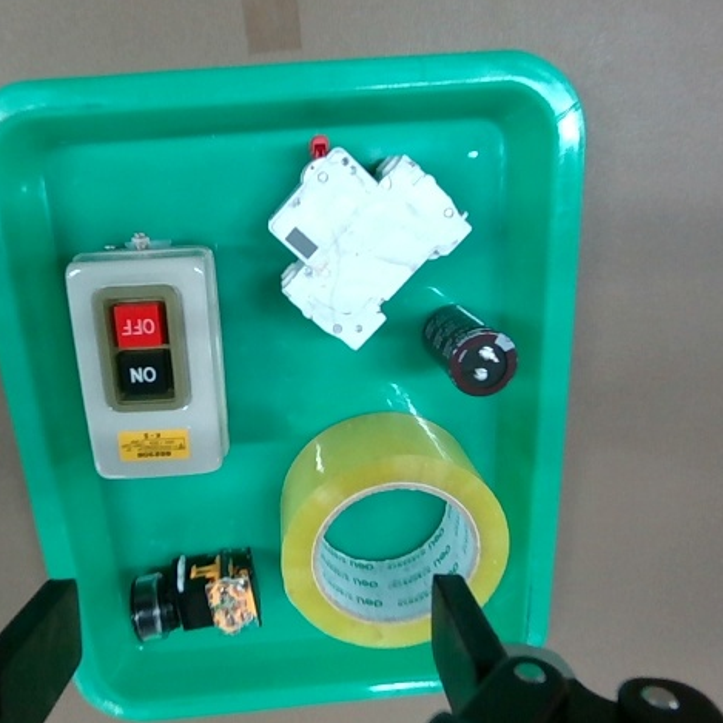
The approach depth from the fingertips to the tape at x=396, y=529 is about 17 cm.
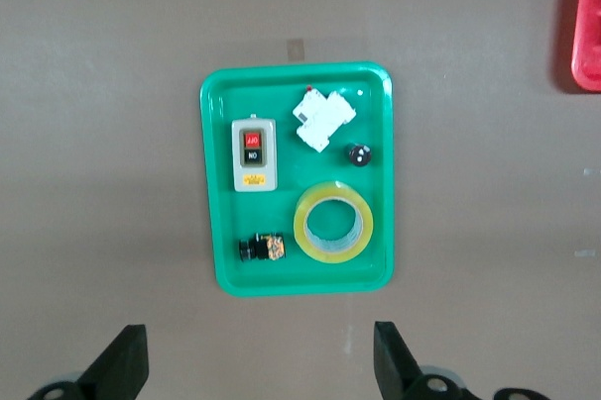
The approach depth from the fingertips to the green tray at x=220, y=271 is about 40 cm.
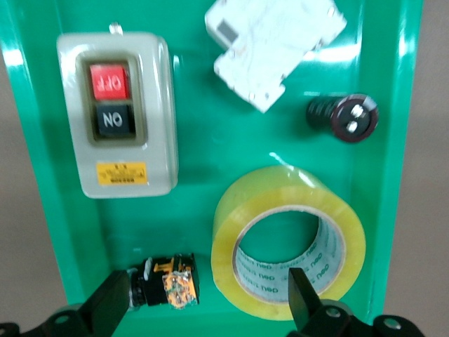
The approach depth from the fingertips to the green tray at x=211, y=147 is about 6 cm.
